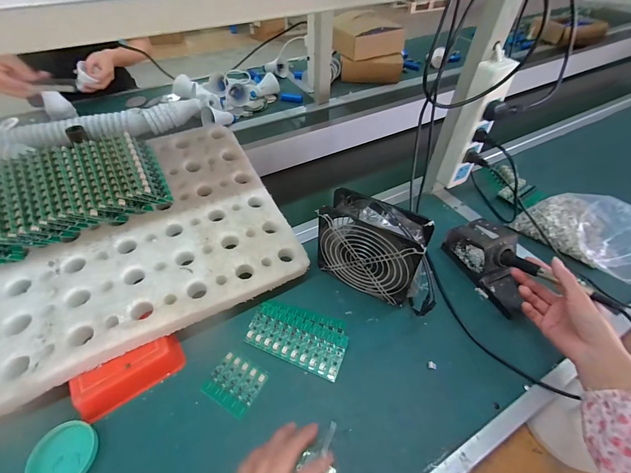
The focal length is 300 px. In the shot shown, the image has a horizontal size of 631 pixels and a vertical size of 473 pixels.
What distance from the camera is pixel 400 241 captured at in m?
0.386

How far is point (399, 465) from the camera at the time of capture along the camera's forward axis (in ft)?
1.124

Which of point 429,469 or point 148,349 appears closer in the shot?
point 429,469

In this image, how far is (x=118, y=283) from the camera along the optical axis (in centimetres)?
41.6

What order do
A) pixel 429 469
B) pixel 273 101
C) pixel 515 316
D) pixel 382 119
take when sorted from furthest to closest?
pixel 273 101, pixel 382 119, pixel 515 316, pixel 429 469

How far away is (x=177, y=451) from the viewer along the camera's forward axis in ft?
1.149

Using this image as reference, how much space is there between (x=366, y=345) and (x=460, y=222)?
0.319m

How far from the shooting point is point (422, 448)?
0.355m

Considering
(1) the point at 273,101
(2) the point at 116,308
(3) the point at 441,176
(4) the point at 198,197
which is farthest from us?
(1) the point at 273,101

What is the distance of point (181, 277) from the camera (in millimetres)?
429

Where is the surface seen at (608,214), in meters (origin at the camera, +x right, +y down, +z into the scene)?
(0.503, -0.039, 0.534)

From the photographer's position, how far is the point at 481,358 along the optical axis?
426 millimetres

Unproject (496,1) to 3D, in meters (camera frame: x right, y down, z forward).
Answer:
(0.249, -0.324, 0.422)

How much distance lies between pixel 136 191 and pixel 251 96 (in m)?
0.608

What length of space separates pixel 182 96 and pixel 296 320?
2.625 feet

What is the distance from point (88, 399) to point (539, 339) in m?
0.595

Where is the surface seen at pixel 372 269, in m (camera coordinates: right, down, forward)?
(0.082, 0.048, 0.444)

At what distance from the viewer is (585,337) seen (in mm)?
368

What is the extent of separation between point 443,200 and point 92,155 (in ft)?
2.162

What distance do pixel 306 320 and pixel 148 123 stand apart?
0.676 m

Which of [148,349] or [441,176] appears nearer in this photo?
[148,349]

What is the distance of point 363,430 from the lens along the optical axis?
366 mm

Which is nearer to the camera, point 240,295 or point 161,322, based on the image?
point 161,322
